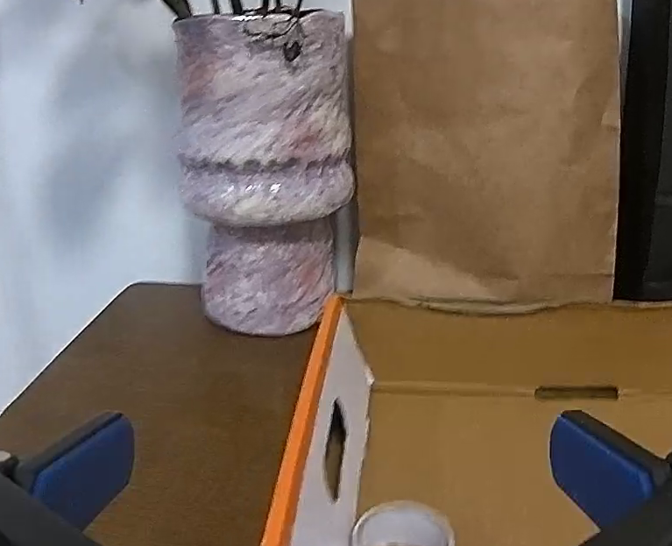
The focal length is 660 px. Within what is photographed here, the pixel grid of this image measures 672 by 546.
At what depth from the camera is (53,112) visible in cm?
58.5

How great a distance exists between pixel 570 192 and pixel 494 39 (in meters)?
0.126

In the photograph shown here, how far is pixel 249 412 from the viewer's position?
1.346 ft

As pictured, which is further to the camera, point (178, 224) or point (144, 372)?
point (178, 224)

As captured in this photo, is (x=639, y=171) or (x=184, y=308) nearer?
(x=639, y=171)

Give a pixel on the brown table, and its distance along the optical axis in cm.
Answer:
(138, 371), 45.4 cm

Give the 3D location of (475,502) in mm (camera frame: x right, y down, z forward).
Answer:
(73, 122, 327)

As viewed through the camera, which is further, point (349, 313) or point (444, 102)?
point (444, 102)

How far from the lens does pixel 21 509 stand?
77 millimetres

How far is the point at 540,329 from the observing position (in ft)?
1.312

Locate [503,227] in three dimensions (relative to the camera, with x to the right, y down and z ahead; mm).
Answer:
(125, -34, 478)

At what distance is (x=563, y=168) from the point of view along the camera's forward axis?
45.8cm

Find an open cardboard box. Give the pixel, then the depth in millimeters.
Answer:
(524, 356), 409 millimeters

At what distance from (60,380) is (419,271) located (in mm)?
284

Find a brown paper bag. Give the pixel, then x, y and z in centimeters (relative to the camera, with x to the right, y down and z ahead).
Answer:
[481,145], at (10.7, -9.4, 46.7)

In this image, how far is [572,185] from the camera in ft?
1.510

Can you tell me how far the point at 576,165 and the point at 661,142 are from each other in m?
0.070

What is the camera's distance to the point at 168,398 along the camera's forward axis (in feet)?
1.387

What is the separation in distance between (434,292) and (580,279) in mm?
115

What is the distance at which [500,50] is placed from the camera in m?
0.446
